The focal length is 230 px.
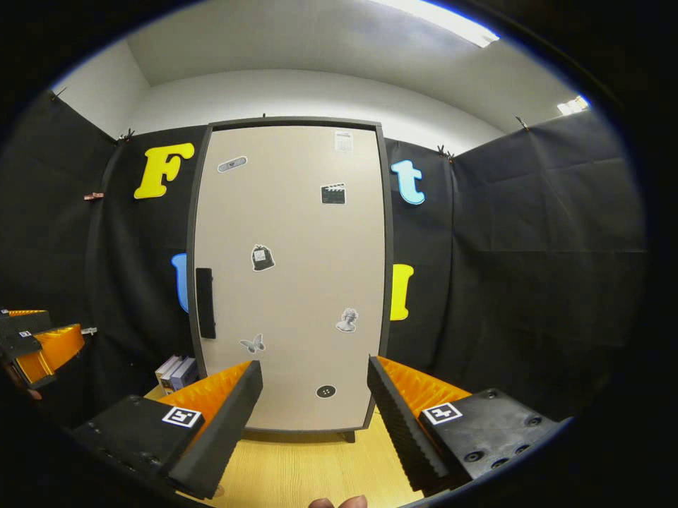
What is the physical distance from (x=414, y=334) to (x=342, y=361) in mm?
786

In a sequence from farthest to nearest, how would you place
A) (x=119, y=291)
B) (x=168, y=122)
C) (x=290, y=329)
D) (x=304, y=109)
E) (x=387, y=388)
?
(x=304, y=109) > (x=168, y=122) > (x=119, y=291) > (x=290, y=329) > (x=387, y=388)

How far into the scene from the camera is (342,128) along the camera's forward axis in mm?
403

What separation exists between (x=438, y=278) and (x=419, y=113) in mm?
1361

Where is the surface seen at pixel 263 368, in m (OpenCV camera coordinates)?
(-0.135, 0.247, 0.356)

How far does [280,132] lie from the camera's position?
15.12 inches

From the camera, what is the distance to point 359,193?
0.396 metres

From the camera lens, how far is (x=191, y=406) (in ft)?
0.213

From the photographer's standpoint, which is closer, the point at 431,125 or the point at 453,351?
the point at 453,351

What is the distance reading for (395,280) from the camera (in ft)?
3.316

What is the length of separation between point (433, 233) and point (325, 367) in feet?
3.126

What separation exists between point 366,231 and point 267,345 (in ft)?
0.965

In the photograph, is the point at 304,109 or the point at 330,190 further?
the point at 304,109

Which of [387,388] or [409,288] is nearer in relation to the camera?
[387,388]

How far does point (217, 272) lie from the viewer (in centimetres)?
35.2

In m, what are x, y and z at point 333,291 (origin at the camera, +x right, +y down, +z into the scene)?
(-0.008, 0.074, 0.382)

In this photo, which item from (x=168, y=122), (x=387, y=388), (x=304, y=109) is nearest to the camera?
(x=387, y=388)

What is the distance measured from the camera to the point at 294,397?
36.1 cm

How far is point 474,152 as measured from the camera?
0.956 m

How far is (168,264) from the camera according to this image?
28.74 inches

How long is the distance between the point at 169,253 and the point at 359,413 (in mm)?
925

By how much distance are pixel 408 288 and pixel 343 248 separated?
744 millimetres

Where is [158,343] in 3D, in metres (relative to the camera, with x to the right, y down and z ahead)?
(-0.776, 0.449, 0.674)
